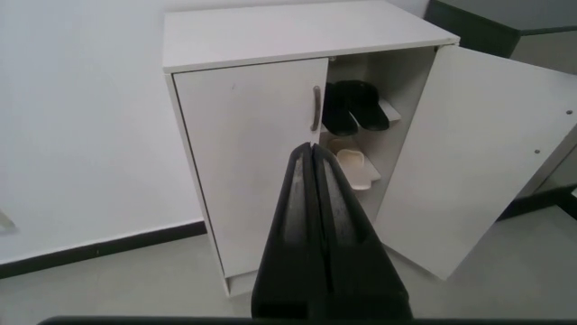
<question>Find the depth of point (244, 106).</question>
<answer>From where the picture was taken, point (244, 106) is about 0.470 m away.</answer>
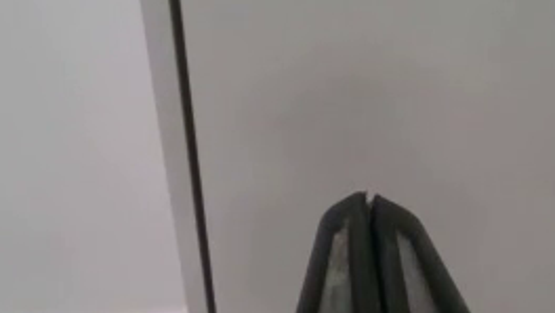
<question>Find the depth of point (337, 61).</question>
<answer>From where the picture was taken, point (337, 61) is about 0.231 m away.</answer>
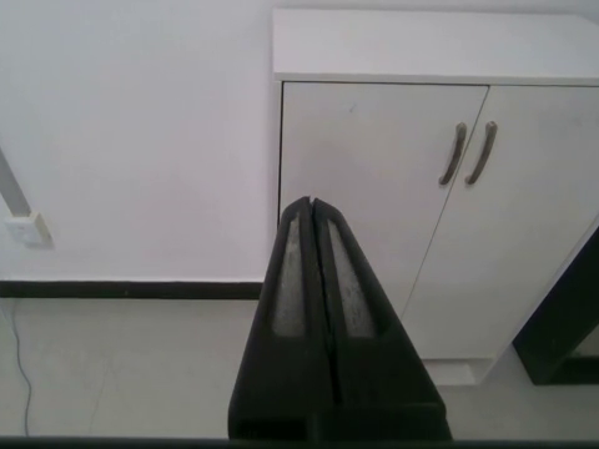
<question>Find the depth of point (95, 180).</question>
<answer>From where the picture was taken, point (95, 180) is about 0.854 m away.</answer>
